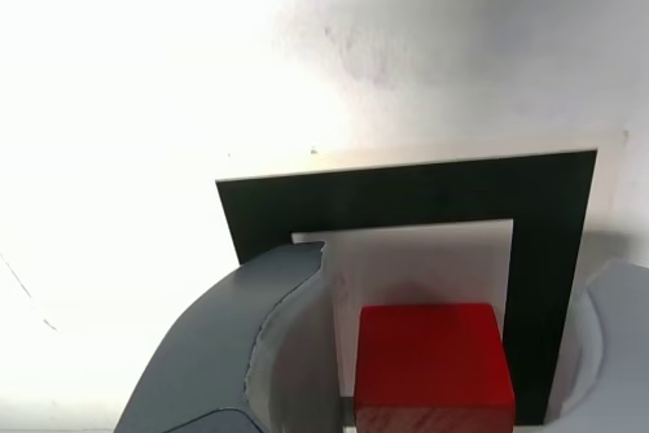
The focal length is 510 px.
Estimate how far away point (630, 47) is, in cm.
10.8
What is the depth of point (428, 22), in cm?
10.9
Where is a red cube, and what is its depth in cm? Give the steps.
Position in the image: (433, 386)
Edge pixels: (357, 378), (508, 374)
Size in pixels = sqrt((508 - 357)^2 + (378 - 374)^2) = 151 px
Actual size: about 3.8 cm
Distance from the camera = focal length * actual size / size in pixels = 510 * 3.8 / 151 = 12.8 cm
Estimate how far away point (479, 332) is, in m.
0.144
